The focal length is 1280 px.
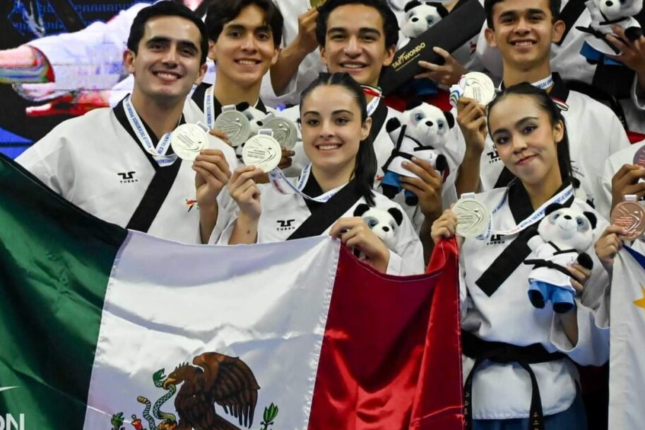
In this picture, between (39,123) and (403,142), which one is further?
(39,123)

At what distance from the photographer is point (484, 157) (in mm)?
4992

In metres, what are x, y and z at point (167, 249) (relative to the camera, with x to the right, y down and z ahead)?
(-0.51, 0.11, 4.21)

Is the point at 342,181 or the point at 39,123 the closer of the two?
the point at 342,181

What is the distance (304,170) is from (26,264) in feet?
3.54

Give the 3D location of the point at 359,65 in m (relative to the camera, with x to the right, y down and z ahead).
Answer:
(0.15, -0.60, 5.15)

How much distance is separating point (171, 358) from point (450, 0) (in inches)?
93.7

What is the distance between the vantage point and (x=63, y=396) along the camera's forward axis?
4024 mm

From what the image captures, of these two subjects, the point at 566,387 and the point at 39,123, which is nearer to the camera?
the point at 566,387

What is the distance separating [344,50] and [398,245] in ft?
3.42

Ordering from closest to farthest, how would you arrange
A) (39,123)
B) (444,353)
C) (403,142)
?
1. (444,353)
2. (403,142)
3. (39,123)

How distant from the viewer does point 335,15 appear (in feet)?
17.0

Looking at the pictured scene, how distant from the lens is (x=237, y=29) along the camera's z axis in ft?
17.5

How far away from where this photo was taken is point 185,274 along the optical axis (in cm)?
417

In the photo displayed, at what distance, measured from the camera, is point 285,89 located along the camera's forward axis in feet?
18.5

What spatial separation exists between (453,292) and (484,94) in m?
0.92

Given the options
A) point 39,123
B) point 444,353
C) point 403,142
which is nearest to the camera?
point 444,353

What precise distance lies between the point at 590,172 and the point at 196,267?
1645 millimetres

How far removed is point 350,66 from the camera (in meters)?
5.14

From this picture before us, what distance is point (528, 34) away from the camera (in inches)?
199

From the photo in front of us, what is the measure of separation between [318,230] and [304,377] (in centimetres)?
64

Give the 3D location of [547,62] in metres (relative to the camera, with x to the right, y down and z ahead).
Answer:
(0.89, -0.61, 5.10)

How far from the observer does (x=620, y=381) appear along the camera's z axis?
3976 millimetres
